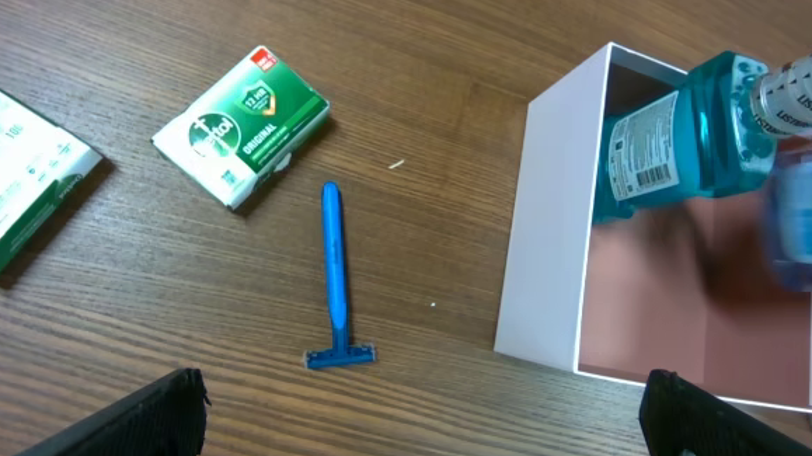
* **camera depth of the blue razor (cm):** 27.6
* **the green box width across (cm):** 5.9
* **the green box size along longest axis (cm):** 8.5
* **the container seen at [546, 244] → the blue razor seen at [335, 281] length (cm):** 13.0
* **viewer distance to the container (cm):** 27.9
